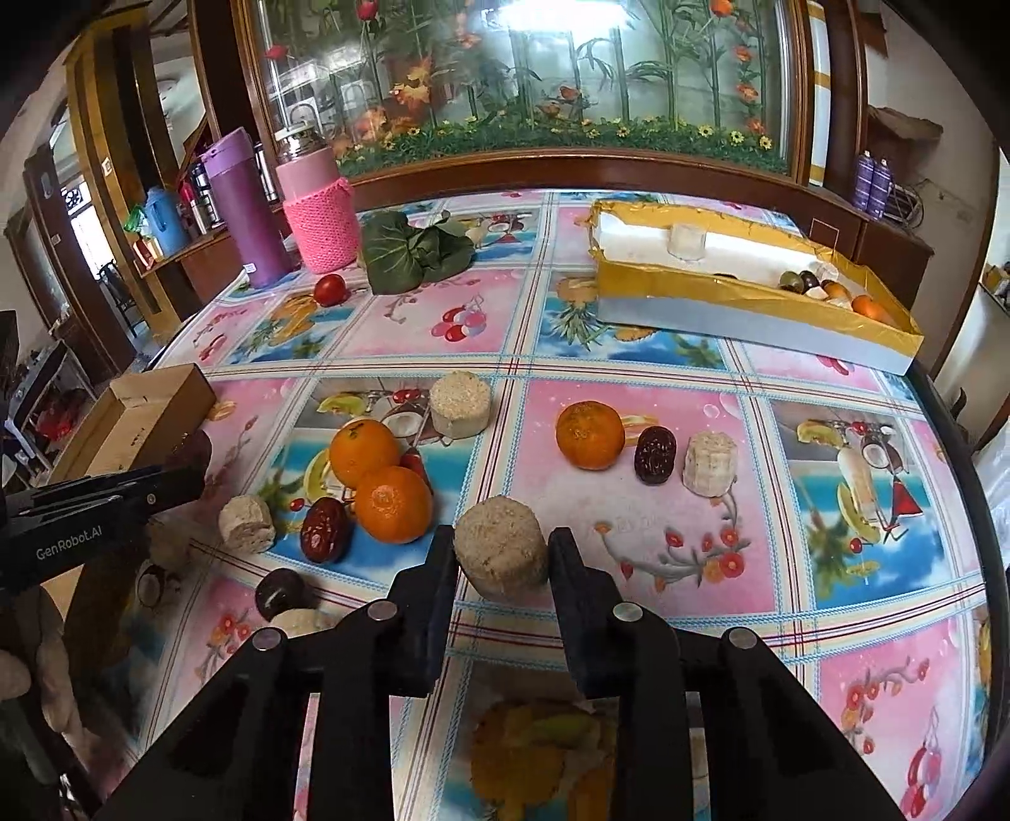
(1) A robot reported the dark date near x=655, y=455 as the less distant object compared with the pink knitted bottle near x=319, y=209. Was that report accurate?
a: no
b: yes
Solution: b
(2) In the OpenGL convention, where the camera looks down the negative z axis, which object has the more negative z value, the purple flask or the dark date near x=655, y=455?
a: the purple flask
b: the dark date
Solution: a
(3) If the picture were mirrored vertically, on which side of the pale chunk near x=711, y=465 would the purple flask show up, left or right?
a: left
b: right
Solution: a
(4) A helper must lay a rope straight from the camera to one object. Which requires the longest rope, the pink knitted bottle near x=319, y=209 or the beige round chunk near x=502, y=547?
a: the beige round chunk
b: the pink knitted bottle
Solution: b
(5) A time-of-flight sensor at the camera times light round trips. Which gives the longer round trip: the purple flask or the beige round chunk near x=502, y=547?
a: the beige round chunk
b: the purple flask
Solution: b
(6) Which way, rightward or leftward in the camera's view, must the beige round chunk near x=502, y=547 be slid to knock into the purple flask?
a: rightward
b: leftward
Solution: b
